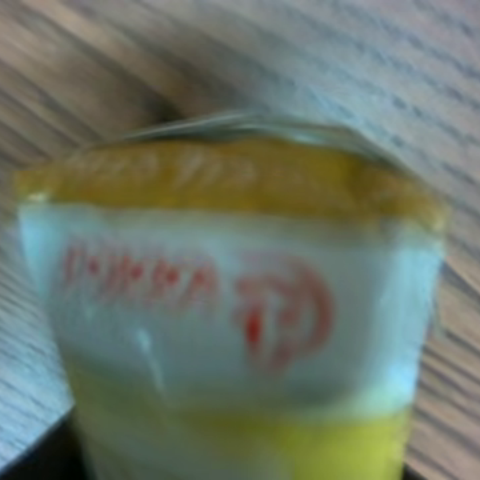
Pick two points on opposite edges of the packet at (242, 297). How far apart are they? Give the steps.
True span ≈ 9.4 cm
Edges: (42, 297), (434, 297)
Span in the image = 434 - 42 = 392 px
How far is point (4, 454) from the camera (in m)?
0.11
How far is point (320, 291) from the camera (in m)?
0.10
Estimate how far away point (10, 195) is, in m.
0.10
